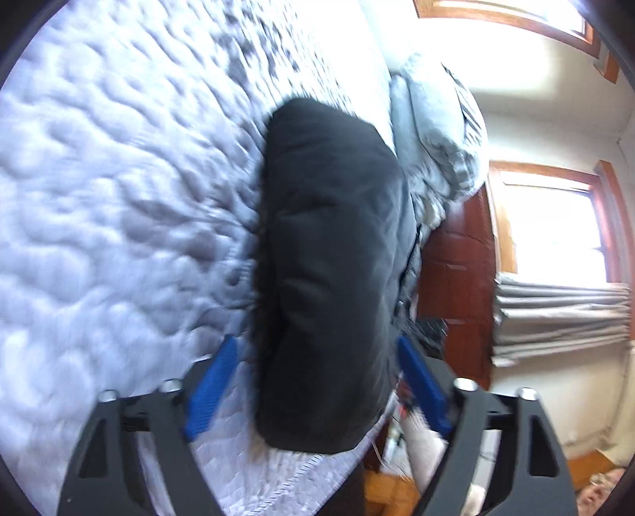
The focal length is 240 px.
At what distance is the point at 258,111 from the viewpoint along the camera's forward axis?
161 millimetres

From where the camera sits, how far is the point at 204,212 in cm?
12.0

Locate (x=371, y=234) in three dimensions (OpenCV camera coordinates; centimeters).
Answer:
(3.4, -2.2, 14.9)

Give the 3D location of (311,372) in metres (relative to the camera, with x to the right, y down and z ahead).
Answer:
(-0.003, 0.062, 0.139)

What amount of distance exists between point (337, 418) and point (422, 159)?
1.03 m

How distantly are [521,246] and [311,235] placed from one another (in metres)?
1.98

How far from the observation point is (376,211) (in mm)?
156

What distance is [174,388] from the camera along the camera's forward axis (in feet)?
0.22

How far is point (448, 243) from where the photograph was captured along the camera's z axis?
1395mm

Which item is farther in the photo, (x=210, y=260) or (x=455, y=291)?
(x=455, y=291)

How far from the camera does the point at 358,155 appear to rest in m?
0.16

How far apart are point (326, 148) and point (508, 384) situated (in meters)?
1.76

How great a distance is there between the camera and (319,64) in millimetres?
286

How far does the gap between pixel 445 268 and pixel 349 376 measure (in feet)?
4.77

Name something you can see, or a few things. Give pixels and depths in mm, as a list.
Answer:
- white quilted mattress (118, 199): 73 mm

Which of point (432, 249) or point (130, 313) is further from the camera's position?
point (432, 249)

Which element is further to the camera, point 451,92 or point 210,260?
point 451,92

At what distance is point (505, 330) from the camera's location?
1.09m
